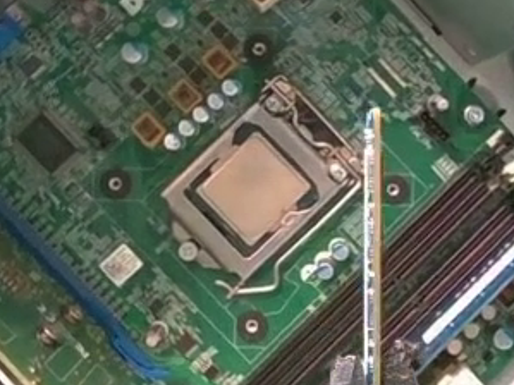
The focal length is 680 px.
A gripper closing on the CPU socket at (x=274, y=177) needs an opening of about 66 mm.
From the viewpoint of this photo, the CPU socket at (x=274, y=177) is 258 mm away.
The Euclidean distance from the motherboard at (x=98, y=205) to the CPU socket at (x=274, y=177) measures 68 mm.
